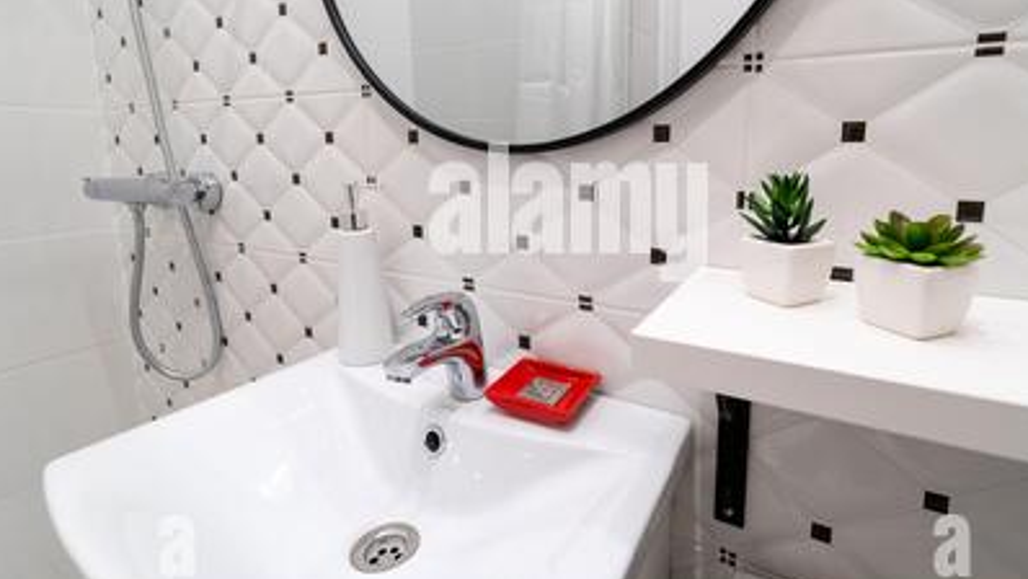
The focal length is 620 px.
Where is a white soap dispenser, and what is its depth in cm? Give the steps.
Pixel: (362, 293)
Endpoints: (352, 184), (368, 365)
Size in the image = √((368 - 352)² + (365 - 184)²) = 182 px
Actual size ≈ 19.6 cm
Depth = focal length × actual size / size in the image = 620 × 19.6 / 182 = 66.8 cm
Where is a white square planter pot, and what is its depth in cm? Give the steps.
Pixel: (915, 298)
Endpoints: (856, 288), (969, 303)
Size in the image = √((969 - 856)² + (303 - 288)²) = 114 px
Actual size ≈ 7.3 cm
Depth = focal length × actual size / size in the image = 620 × 7.3 / 114 = 39.7 cm
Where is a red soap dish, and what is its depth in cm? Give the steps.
Pixel: (543, 391)
Endpoints: (489, 391), (600, 381)
Size in the image = √((600 - 489)² + (391 - 381)²) = 111 px
Actual size ≈ 10.7 cm
Depth = focal length × actual size / size in the image = 620 × 10.7 / 111 = 59.8 cm
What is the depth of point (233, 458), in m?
0.568
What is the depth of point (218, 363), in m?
0.916
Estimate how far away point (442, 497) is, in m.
0.592
